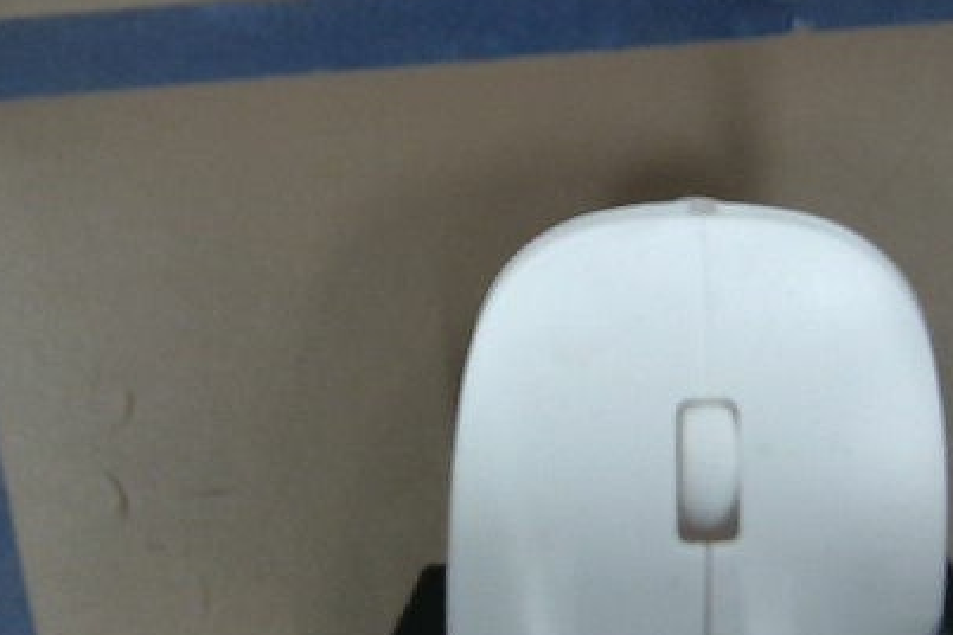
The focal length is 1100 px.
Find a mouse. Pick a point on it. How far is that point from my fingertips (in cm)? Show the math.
Where the fingertips would meet: pixel (678, 612), depth ≈ 16.0 cm
Mouse: pixel (695, 576), depth ≈ 12.0 cm
Ahead = object depth − fingertip depth = 12.0 − 16.0 = -4.0 cm
Right of the fingertips ≈ -0.1 cm
Down from the fingertips ≈ -1.8 cm
Straight-line distance = √(ahead² + right² + down²) = √((-4.0)² + (-0.1)² + (-1.8)²) = 4.4 cm
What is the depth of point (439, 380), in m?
0.153
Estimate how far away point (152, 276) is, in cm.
14.8
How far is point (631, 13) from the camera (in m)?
0.143
